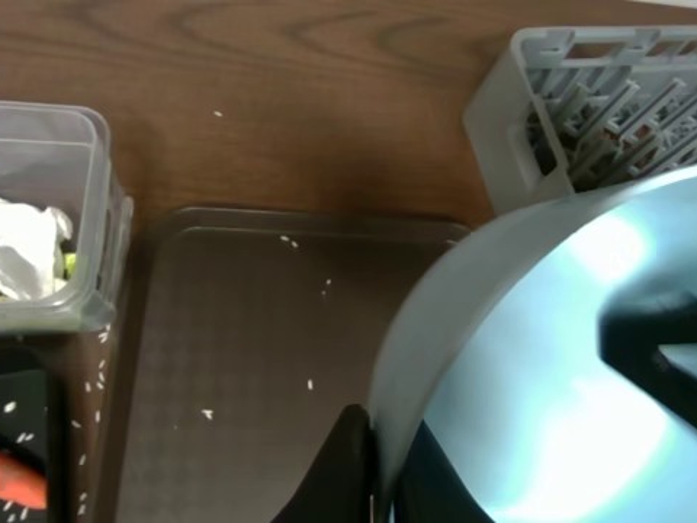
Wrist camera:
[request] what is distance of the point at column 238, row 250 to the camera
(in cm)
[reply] 38.7 centimeters
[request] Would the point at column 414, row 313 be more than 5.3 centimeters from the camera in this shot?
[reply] yep
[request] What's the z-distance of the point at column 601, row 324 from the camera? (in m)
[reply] 0.124 meters
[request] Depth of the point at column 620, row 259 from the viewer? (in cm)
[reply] 11.6 centimeters
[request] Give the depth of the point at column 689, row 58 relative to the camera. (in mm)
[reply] 460 millimeters
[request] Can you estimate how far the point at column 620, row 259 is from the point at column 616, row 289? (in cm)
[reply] 1.0 centimeters
